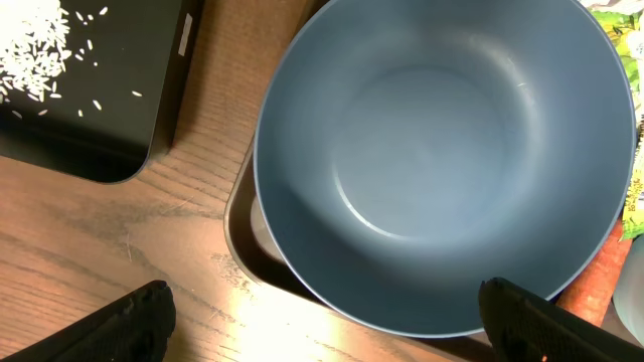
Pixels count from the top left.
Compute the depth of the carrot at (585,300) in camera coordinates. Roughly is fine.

0.22 m.

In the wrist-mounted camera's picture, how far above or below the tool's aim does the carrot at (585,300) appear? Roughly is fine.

Down 0.09 m.

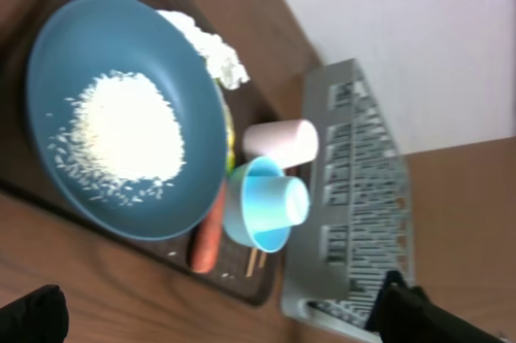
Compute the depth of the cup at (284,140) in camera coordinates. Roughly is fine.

0.44 m.

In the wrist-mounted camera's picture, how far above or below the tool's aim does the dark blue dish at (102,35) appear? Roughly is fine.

Up 0.06 m.

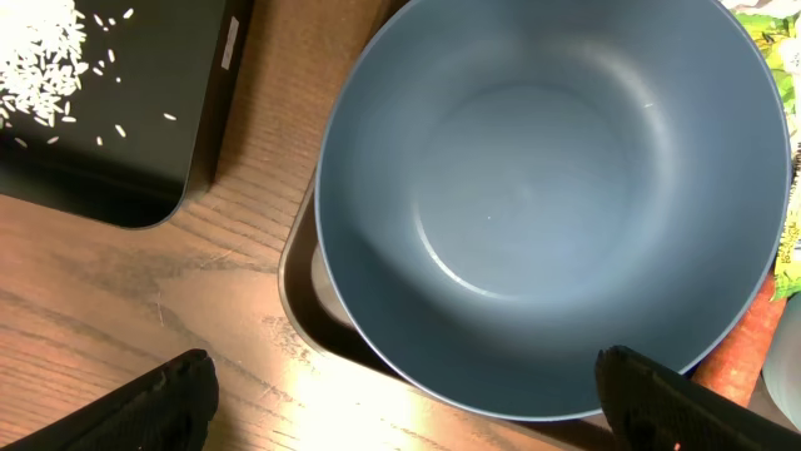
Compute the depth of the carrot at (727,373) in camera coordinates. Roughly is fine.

0.22 m.

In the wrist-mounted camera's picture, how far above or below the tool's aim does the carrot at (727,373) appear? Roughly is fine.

Down 0.09 m.

